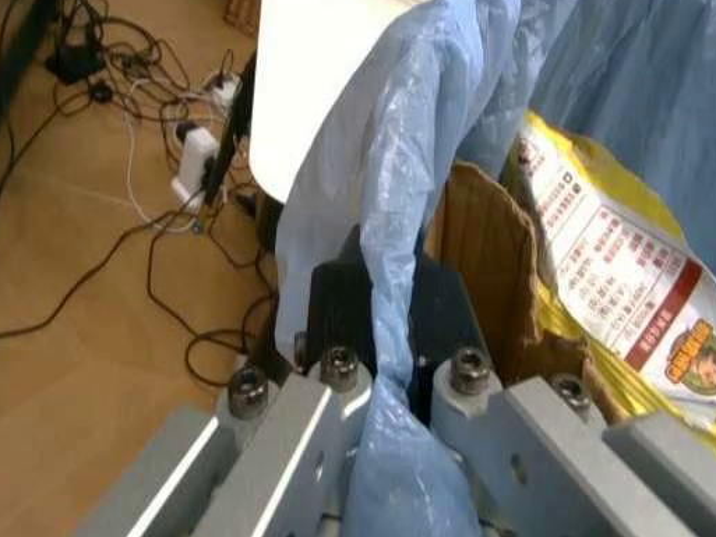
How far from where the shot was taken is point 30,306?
973mm

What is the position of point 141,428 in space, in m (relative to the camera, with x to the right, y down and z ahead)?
(-0.459, 0.256, 0.952)

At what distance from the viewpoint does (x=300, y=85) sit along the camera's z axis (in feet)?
1.244

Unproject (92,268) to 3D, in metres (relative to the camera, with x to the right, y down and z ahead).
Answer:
(-0.651, 0.000, 1.089)

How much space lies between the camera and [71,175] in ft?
3.944

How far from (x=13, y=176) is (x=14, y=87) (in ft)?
0.773

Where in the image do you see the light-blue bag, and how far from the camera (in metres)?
[457, 96], 0.124 metres

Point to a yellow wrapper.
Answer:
(631, 292)

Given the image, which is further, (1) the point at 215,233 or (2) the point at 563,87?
(1) the point at 215,233

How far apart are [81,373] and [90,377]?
0.72 inches

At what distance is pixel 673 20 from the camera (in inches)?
6.96

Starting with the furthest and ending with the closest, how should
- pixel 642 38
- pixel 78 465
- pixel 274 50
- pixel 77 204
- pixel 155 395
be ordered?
pixel 77 204, pixel 155 395, pixel 78 465, pixel 274 50, pixel 642 38

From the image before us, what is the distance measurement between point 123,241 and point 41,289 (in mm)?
216

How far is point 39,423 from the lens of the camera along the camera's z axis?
0.868 metres

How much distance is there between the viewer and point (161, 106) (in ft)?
4.979

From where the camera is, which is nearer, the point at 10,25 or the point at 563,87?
the point at 563,87

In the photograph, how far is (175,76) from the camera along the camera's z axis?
5.384 ft

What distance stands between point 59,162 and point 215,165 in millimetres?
444

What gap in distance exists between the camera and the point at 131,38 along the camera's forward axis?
5.362 feet
